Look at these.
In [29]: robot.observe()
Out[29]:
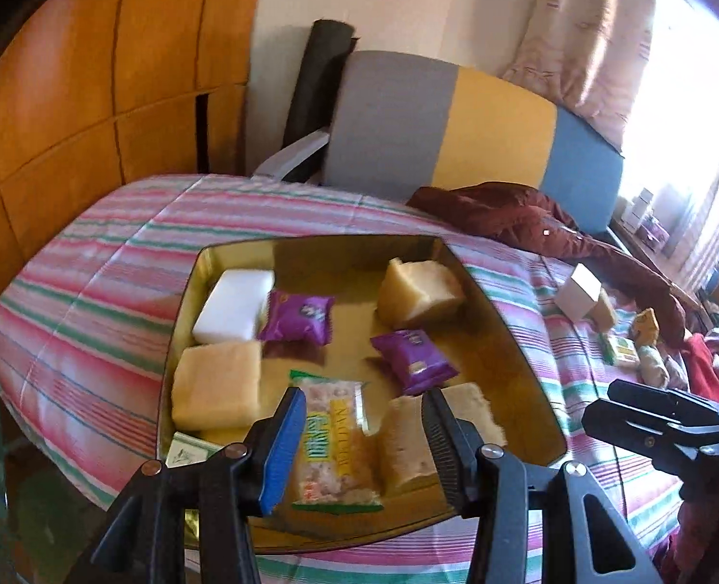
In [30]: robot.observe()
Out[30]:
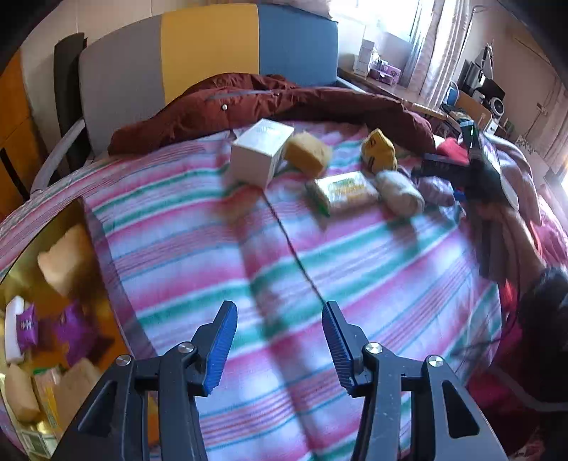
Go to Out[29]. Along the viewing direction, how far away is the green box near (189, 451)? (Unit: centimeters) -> The green box near (189, 451) sits about 14.2 cm away.
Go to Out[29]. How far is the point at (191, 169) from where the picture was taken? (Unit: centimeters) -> I'd say 92.7 cm.
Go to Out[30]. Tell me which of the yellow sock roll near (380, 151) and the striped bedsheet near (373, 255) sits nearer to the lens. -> The striped bedsheet is in front.
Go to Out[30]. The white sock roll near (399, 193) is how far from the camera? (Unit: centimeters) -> 25.5 cm, roughly.
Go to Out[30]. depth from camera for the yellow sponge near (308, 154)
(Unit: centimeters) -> It's about 26.8 cm away.
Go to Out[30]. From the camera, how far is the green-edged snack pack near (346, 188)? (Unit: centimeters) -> Its depth is about 26.7 cm.
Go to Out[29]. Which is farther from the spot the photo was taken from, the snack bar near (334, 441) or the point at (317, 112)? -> Probably the point at (317, 112).
